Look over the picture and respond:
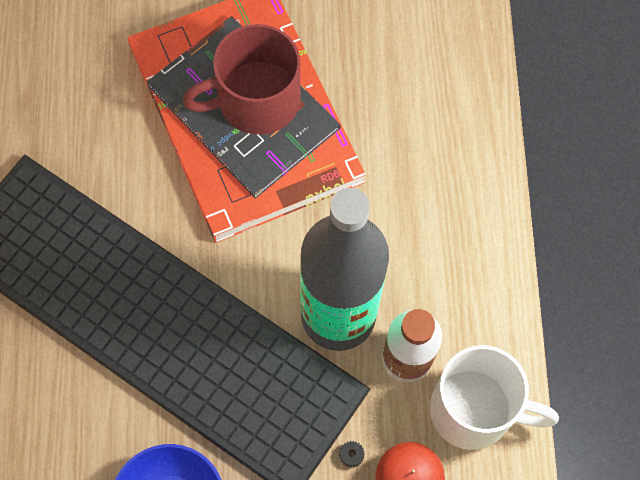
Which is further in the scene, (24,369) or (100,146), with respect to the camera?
(100,146)

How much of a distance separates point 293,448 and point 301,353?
0.304 feet

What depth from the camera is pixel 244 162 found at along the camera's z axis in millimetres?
1196

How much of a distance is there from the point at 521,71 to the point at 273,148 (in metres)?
1.025

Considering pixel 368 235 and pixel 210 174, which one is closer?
pixel 368 235

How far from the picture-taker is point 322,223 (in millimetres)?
985

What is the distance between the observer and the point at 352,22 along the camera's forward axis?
1.289m

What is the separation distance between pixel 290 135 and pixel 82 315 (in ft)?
0.914

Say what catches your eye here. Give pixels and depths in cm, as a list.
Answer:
- gear (351,448): 112.0 cm
- bottle (411,345): 105.9 cm

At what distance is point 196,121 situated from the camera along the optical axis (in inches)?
47.67

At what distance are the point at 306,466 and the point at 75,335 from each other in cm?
26.1

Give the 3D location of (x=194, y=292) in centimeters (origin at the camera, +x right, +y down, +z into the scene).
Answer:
(-12.5, 5.2, 116.8)

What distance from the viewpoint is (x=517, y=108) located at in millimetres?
1257

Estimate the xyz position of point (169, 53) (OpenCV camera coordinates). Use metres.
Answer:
(-0.161, -0.199, 1.249)

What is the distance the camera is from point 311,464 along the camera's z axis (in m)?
1.113

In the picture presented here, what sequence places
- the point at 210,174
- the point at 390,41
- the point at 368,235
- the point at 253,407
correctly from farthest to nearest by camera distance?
the point at 390,41, the point at 210,174, the point at 253,407, the point at 368,235

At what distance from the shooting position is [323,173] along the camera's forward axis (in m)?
1.205

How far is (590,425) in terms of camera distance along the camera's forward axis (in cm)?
190.2
